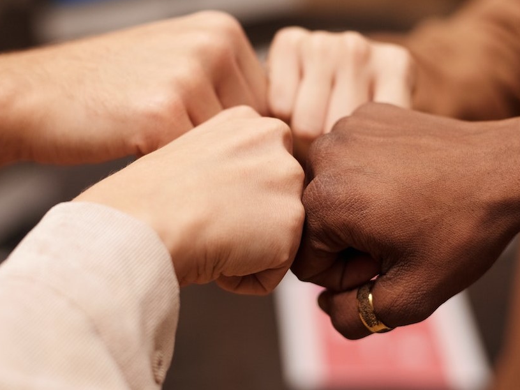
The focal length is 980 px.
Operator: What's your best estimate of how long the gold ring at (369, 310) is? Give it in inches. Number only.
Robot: 1.0
